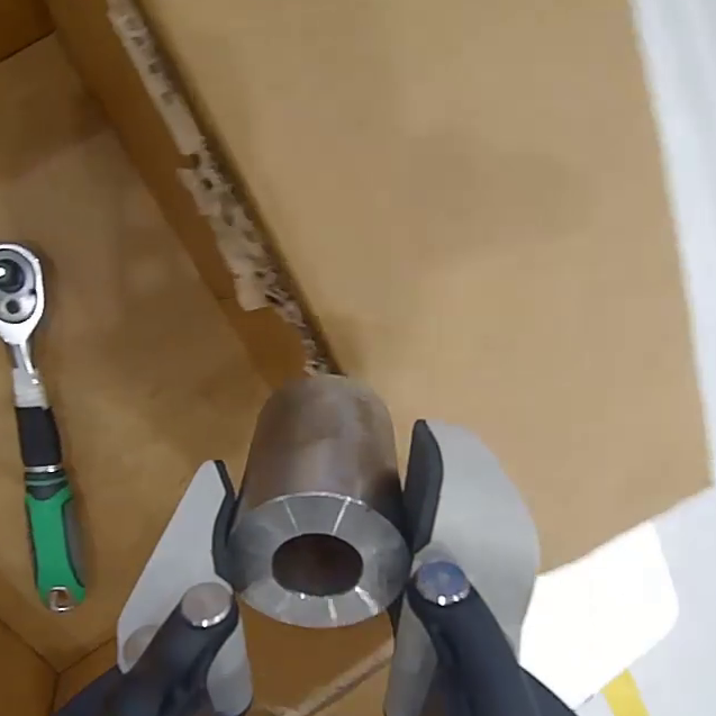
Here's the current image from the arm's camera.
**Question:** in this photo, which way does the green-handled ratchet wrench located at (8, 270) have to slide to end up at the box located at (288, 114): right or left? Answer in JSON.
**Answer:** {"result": "right"}

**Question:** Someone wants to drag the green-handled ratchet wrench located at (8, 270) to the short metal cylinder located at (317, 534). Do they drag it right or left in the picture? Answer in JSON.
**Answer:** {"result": "right"}

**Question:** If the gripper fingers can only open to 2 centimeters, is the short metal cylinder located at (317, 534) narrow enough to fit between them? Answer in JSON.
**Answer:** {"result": false}

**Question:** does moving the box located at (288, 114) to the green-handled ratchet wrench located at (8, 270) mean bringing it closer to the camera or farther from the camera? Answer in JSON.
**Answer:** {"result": "farther"}

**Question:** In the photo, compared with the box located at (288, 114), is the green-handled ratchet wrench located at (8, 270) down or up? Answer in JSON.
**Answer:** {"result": "down"}

